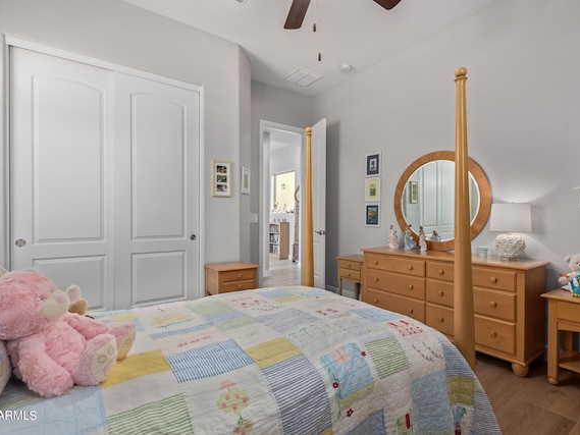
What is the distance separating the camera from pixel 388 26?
3044 mm

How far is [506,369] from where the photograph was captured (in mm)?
2327

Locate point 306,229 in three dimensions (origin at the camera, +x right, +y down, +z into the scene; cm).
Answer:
(12, 9, 227)

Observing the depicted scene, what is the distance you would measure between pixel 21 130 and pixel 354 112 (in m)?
3.49

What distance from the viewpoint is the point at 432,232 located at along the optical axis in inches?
126

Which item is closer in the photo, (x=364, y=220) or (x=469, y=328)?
(x=469, y=328)

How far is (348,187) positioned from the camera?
421 cm

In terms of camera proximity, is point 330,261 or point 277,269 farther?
point 277,269

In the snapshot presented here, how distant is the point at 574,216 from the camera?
2282mm

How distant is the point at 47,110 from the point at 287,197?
6.04 meters

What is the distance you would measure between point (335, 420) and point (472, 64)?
3263 mm

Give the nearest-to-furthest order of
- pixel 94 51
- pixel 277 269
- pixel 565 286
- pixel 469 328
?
pixel 469 328 → pixel 565 286 → pixel 94 51 → pixel 277 269

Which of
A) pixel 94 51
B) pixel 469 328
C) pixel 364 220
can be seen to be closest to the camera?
pixel 469 328

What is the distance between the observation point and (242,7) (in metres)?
2.78

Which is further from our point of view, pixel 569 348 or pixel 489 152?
pixel 489 152

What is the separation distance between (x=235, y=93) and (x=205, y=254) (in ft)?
5.94

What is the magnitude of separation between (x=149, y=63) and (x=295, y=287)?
2541 mm

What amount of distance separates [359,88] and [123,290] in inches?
142

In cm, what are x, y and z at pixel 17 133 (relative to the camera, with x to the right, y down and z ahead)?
(-209, -64, 236)

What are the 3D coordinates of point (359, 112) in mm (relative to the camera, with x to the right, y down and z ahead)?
(917, -1387, 4039)

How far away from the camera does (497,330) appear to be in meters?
2.28

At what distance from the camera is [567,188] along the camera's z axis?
2315 millimetres

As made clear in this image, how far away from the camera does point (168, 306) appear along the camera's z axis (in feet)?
5.14
